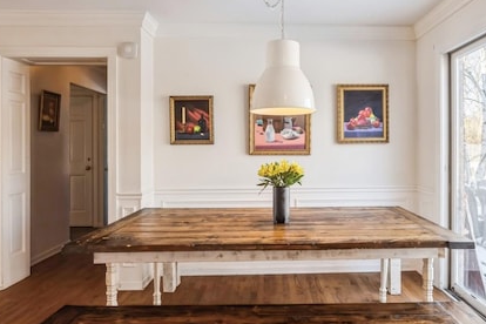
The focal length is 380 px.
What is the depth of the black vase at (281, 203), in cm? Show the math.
Opposite edges: (281, 186), (281, 224)
Real size ≈ 23.9 cm
Apparent size = 224 - 186 = 38 px
Distance from the camera = focal length · real size / apparent size = 380 · 23.9 / 38 = 239.0 cm
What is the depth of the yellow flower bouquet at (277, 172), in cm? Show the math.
Opposite edges: (257, 175), (304, 172)
Real size ≈ 29.9 cm
Apparent size = √((304 - 257)² + (175 - 172)²) = 47 px
Distance from the camera = focal length · real size / apparent size = 380 · 29.9 / 47 = 241.7 cm
